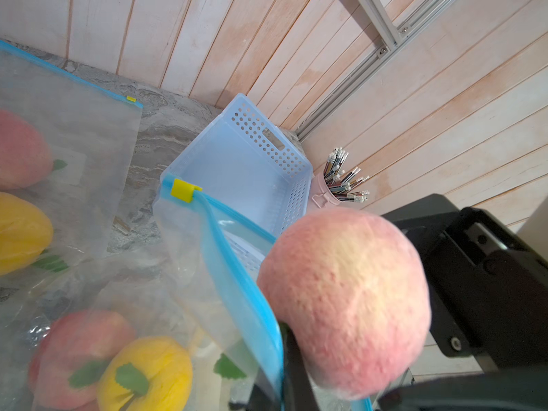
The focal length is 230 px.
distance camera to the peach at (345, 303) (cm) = 7
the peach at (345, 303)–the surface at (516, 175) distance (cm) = 65
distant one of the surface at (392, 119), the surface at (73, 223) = surface at (392, 119)
